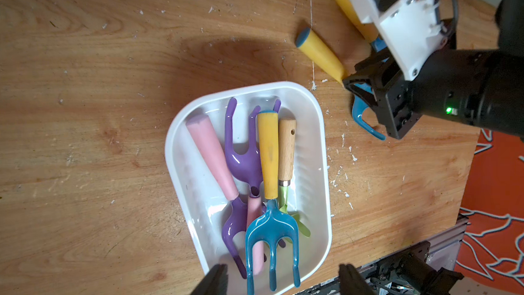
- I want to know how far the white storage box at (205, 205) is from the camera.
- about 260 mm
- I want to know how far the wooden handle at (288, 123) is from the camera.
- about 259 mm
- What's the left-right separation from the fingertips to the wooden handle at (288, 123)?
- right: 11 mm
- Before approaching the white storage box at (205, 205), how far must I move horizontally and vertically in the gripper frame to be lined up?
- left: 95 mm, down: 79 mm
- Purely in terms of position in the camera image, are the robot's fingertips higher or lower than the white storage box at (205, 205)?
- lower
